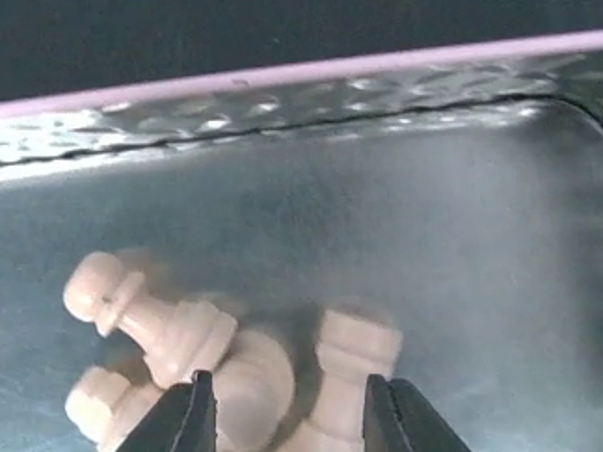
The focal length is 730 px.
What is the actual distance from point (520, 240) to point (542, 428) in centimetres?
3.3

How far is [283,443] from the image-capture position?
0.123 m

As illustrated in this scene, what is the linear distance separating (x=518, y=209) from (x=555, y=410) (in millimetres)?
36

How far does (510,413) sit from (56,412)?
8.1 centimetres

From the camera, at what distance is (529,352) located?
13.3 cm

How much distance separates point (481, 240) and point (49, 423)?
0.085m

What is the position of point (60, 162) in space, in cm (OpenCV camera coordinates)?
(-4.5, -1.2, 13.3)

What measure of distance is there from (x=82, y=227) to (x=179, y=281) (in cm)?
2.1

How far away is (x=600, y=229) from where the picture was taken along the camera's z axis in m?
0.132

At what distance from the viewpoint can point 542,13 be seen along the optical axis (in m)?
0.135

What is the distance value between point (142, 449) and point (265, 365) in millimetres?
51

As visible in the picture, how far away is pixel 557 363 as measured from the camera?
0.132 m

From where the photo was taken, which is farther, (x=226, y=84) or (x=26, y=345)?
(x=26, y=345)

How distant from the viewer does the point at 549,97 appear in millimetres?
131

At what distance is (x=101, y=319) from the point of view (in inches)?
4.72

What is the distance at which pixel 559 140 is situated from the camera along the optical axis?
13.2 cm

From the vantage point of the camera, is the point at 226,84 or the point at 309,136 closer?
the point at 226,84

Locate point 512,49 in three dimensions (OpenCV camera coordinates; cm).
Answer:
(2.5, -2.1, 8.7)

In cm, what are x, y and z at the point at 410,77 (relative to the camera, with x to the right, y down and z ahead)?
(1.5, -2.0, 9.7)

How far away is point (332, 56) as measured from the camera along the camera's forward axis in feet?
0.446
